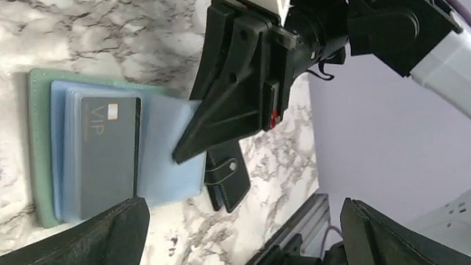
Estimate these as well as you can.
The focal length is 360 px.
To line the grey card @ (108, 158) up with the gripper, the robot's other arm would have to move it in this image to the right.
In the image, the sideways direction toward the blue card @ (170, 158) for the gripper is left.
